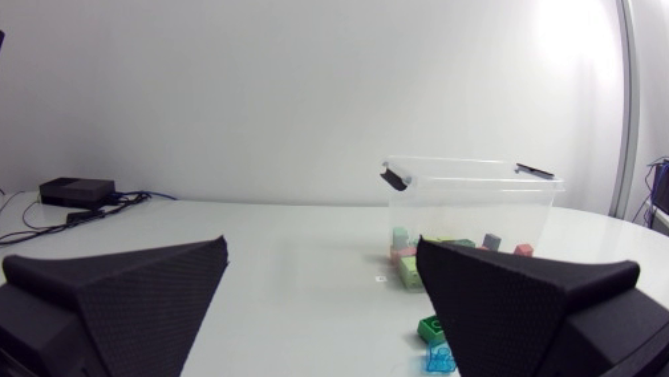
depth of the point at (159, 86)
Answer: roughly 68.7 centimeters
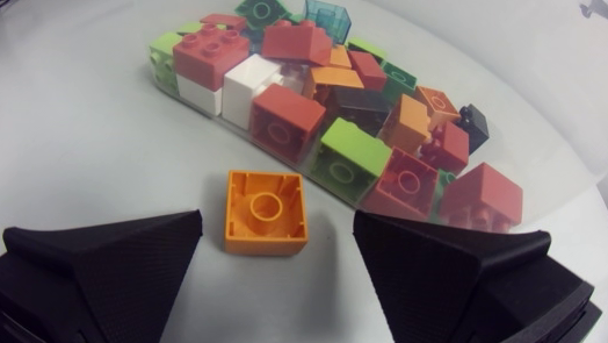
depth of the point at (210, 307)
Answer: roughly 9.4 centimeters
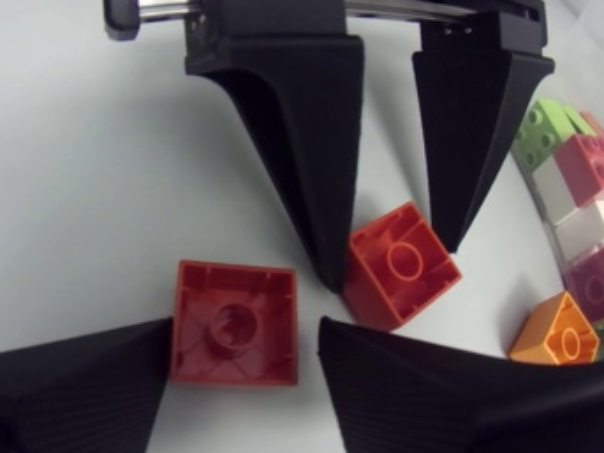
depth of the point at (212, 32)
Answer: roughly 7.6 centimeters
